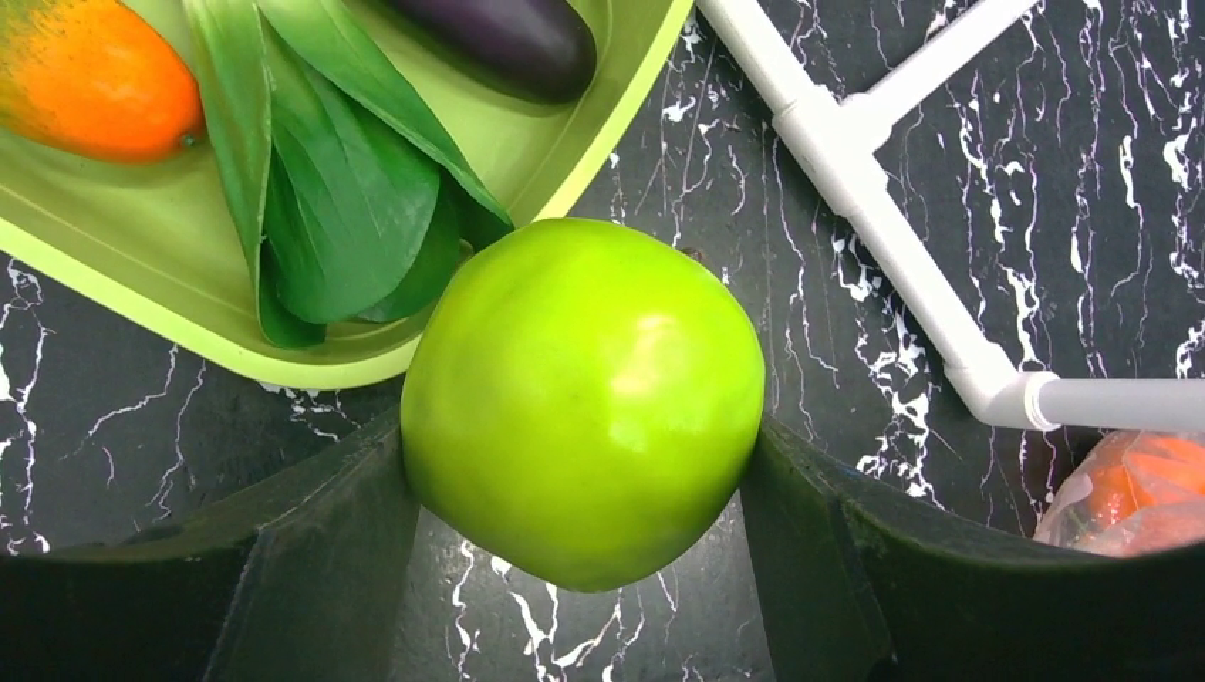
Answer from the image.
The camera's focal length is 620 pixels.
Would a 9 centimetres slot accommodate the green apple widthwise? yes
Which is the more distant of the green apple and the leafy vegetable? the leafy vegetable
